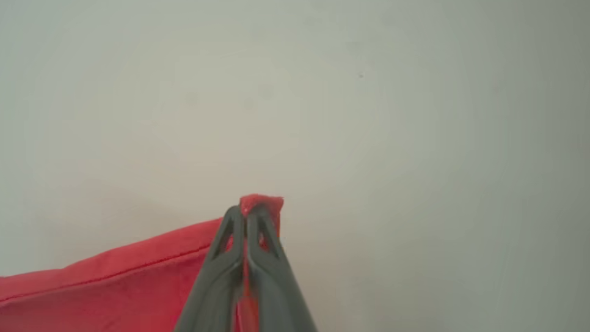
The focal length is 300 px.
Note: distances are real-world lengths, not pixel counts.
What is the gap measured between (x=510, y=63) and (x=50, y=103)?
0.536m

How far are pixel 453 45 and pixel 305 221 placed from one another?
0.761 ft

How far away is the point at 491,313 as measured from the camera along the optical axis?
1.124ft

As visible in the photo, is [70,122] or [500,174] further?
[70,122]

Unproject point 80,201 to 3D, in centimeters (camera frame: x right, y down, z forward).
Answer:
(-31.4, 5.1, 39.8)

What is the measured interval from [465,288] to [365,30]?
0.293m

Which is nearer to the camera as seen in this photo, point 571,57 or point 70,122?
point 571,57

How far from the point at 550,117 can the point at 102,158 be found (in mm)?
500

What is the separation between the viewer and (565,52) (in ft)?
0.969

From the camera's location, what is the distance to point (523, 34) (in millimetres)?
303

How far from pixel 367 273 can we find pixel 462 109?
7.68 inches

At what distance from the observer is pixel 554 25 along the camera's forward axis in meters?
0.298

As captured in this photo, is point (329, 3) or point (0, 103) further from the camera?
point (0, 103)

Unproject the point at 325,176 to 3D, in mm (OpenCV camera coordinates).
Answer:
(34, 12, 353)

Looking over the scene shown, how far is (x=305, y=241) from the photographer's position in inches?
13.46

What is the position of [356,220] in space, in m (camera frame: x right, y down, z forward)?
(0.067, 0.060, 0.338)

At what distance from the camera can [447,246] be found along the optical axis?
322mm

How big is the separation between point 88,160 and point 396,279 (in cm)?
42.0

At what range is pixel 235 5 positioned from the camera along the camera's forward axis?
13.07 inches

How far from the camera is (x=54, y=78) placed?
358mm

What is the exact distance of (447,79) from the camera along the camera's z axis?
0.320m
